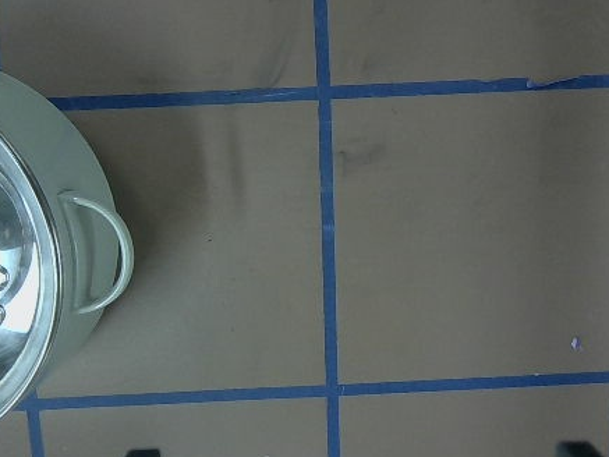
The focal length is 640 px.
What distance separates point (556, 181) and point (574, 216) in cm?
3.2

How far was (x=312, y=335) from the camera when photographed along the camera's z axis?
20.50 inches

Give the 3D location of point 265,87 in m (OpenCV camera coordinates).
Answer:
(-0.029, -0.106, 0.482)

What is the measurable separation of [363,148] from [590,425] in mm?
302

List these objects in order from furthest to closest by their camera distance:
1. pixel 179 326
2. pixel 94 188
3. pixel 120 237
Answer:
1. pixel 179 326
2. pixel 94 188
3. pixel 120 237

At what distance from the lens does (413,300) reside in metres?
0.516

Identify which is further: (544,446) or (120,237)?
(544,446)

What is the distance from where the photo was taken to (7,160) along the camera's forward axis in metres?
0.357

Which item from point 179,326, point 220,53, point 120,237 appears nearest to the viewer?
point 120,237

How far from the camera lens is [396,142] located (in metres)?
0.491

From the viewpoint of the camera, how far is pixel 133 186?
0.495 m

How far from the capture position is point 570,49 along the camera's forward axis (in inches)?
18.84

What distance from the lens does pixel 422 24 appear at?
18.66 inches

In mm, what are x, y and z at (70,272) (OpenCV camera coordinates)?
(-138, 26, 382)

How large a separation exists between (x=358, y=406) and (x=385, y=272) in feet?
0.378

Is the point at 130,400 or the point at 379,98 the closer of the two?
the point at 379,98

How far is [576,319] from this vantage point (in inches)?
20.49

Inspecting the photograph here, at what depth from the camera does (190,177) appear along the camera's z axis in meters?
0.495

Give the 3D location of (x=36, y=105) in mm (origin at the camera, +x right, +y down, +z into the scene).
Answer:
(-177, -82, 425)

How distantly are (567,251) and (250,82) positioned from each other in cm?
28.2

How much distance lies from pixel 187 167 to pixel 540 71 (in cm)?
27.7

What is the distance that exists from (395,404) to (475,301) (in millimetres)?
108

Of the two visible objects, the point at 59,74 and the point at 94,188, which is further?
the point at 59,74
